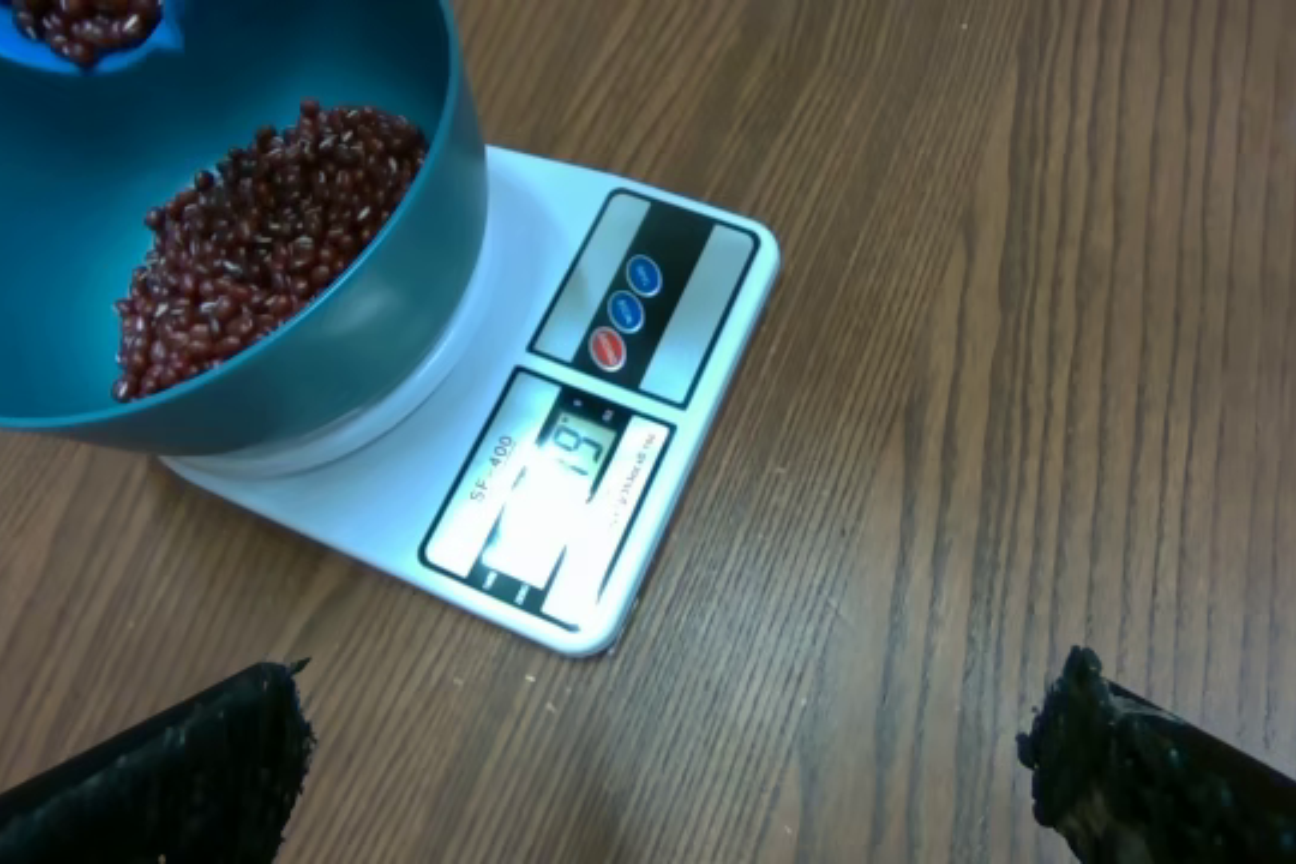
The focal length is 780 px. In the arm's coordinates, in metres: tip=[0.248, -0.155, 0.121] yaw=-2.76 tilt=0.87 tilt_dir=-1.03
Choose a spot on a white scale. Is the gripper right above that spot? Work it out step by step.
White scale: pixel (495, 483)
Where the gripper would land: (768, 742)
Gap right in the picture ~ -0.079 m
Gap up in the picture ~ 0.072 m
Picture right, in the arm's axes = (cos(yaw), sin(yaw)) = (cos(-2.76), sin(-2.76)) = (-0.928, -0.372)
Picture up, in the arm's axes = (-sin(yaw), cos(yaw)) = (0.372, -0.928)
Move = gap right * picture right + gap up * picture up = -0.079 * (-0.928, -0.372) + 0.072 * (0.372, -0.928) = (0.100, -0.037) m
New position = tip + move = (0.248, -0.155) + (0.100, -0.037) = (0.348, -0.192) m
Distance to move = sqrt(0.100**2 + (-0.037)**2) = 0.107 m
Lined up (within 0.02 m)? 0.107 >= 0.02, so no
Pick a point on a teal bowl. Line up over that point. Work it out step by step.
Teal bowl: pixel (51, 152)
Where the gripper would land: (768, 742)
Gap right in the picture ~ -0.216 m
Gap up in the picture ~ 0.170 m
Picture right, in the arm's axes = (cos(yaw), sin(yaw)) = (cos(-2.76), sin(-2.76)) = (-0.928, -0.372)
Picture up, in the arm's axes = (-sin(yaw), cos(yaw)) = (0.372, -0.928)
Move = gap right * picture right + gap up * picture up = -0.216 * (-0.928, -0.372) + 0.170 * (0.372, -0.928) = (0.264, -0.077) m
New position = tip + move = (0.248, -0.155) + (0.264, -0.077) = (0.512, -0.232) m
Distance to move = sqrt(0.264**2 + (-0.077)**2) = 0.275 m
Already lined up (within 0.02 m)? 0.275 >= 0.02, so no
